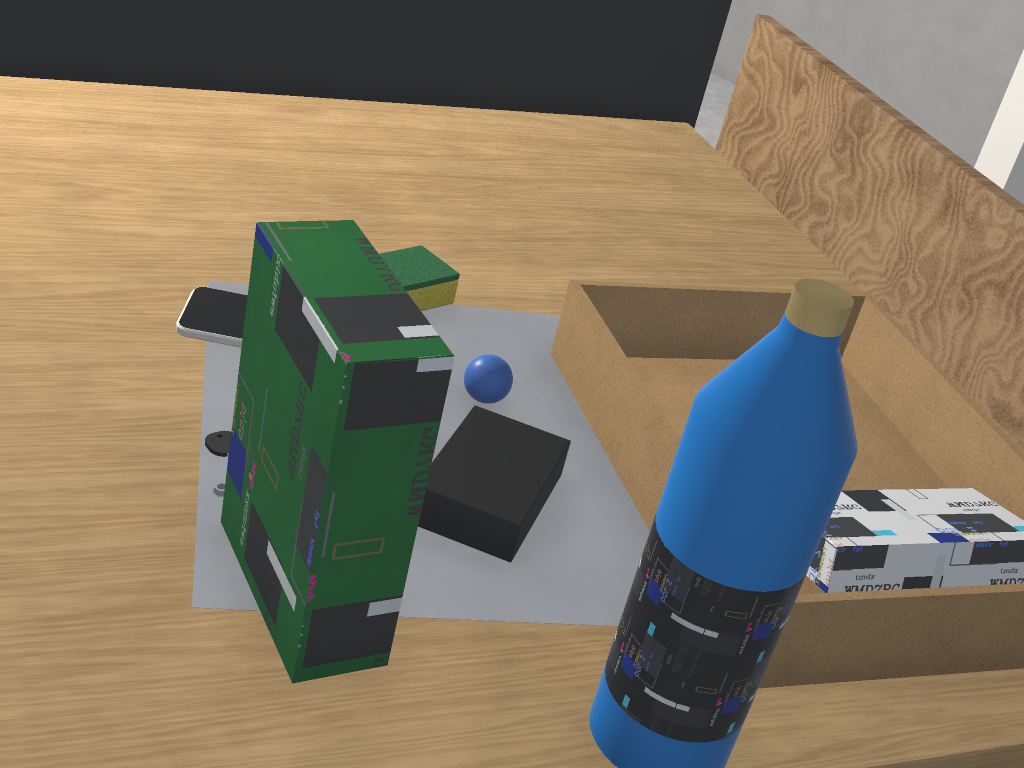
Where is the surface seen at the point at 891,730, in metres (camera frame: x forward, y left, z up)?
(0.873, -0.245, -0.224)

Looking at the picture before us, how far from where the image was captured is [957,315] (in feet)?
4.574

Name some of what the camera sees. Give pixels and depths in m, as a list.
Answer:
- box [918,541]: 0.950 m

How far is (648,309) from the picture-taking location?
1.180 m

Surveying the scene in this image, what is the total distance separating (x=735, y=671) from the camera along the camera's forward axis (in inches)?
29.30

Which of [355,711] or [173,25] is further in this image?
[173,25]

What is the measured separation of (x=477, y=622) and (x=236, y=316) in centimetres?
37.7

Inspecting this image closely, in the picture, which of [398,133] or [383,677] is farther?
[398,133]

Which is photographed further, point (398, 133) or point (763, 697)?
point (398, 133)

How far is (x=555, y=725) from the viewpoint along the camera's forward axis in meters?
0.815

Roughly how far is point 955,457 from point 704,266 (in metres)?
0.375

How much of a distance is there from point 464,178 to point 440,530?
0.617m

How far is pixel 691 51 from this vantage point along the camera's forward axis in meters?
1.704

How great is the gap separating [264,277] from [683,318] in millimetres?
507

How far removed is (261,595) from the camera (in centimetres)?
83.8

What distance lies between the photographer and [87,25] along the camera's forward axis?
56.66 inches

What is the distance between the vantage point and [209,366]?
1.060 m

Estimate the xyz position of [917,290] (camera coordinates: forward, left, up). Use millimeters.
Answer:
(1451, -435, 100)
